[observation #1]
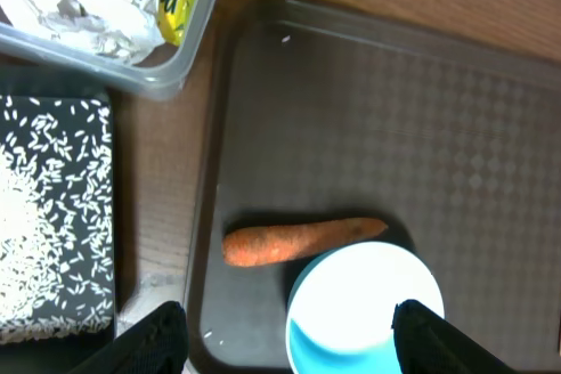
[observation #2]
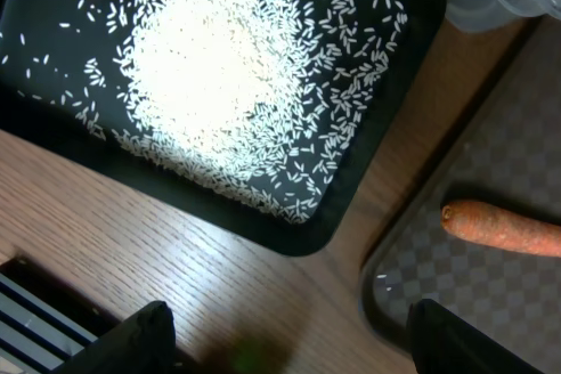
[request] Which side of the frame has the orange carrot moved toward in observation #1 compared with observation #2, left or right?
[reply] left
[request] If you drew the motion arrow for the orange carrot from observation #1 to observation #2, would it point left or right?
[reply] right
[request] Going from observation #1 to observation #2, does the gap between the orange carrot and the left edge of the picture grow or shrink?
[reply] grow
